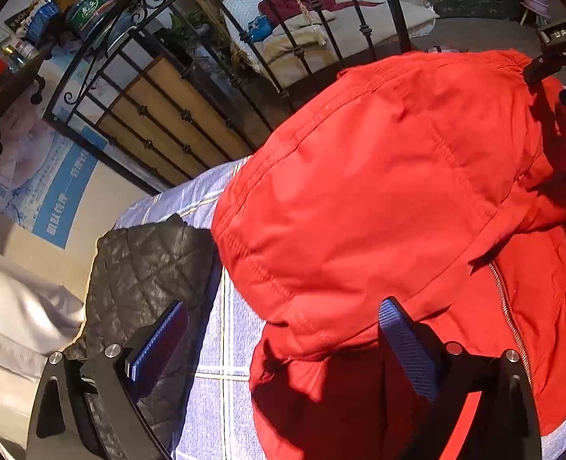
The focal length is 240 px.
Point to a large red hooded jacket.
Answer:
[382, 210]

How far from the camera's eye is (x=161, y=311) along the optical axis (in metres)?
0.279

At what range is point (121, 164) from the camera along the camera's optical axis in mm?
942

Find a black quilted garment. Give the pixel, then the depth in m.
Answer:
[144,280], 0.296 m

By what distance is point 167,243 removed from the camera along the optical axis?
0.312m

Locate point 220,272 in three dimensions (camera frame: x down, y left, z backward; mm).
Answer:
(66, 98, -361)

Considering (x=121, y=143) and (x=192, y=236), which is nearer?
(x=192, y=236)

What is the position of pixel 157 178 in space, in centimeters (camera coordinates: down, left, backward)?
(-25.5, 62.6, -106.2)

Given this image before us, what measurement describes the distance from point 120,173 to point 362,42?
1361 millimetres

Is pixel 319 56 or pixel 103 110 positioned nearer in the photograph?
pixel 103 110

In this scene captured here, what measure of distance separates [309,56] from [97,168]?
1.126 metres

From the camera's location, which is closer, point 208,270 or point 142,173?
point 208,270

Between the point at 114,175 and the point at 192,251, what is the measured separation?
38.47 inches

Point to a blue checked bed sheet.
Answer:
[211,393]

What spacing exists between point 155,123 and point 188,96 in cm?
19.8

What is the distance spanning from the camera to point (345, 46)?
89.7 centimetres

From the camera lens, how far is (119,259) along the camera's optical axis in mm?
336

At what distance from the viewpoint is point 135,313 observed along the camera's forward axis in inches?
10.98

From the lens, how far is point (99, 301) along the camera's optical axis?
0.305 metres

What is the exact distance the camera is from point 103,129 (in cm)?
74.9
